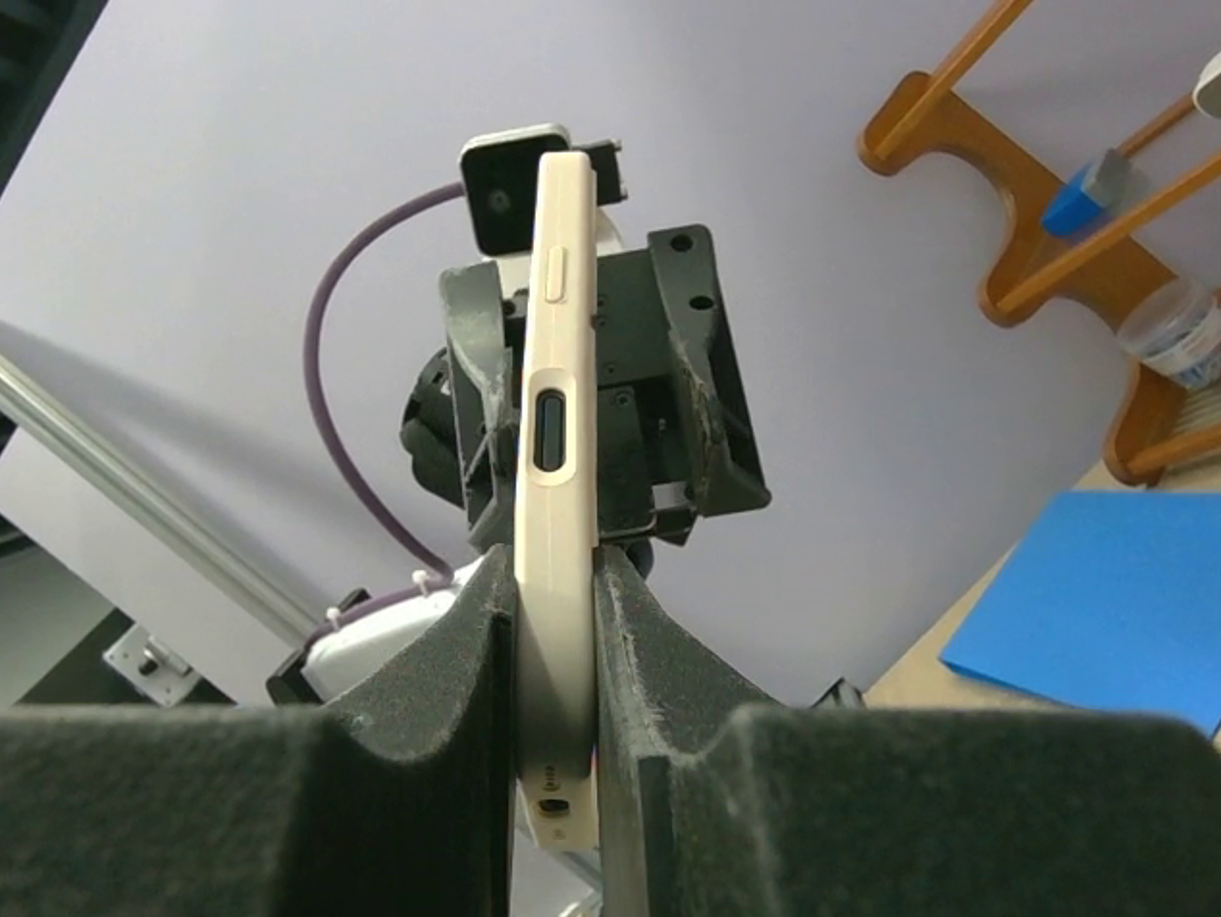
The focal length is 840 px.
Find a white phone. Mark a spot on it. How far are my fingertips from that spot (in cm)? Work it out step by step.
Where the fingertips would meet: at (557, 561), depth ≈ 15.0 cm
White phone: at (553, 534), depth ≈ 13.1 cm
Forward = object depth - fingertip depth = 13.1 - 15.0 = -1.9 cm
Right of the fingertips ≈ 0.0 cm
Down from the fingertips ≈ -0.6 cm
Distance = √(forward² + right² + down²) = √((-1.9)² + 0.0² + (-0.6)²) = 2.0 cm
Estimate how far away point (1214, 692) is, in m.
0.415
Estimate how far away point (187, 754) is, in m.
0.034
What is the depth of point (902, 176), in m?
0.656
